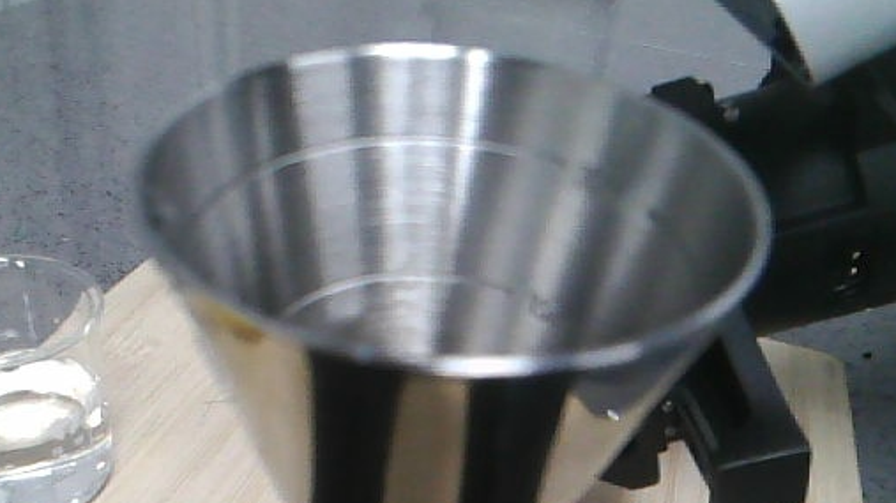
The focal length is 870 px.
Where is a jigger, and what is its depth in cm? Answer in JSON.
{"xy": [448, 260], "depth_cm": 11.2}
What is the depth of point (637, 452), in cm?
20.6
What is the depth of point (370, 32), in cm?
70.7
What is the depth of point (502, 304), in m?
0.11
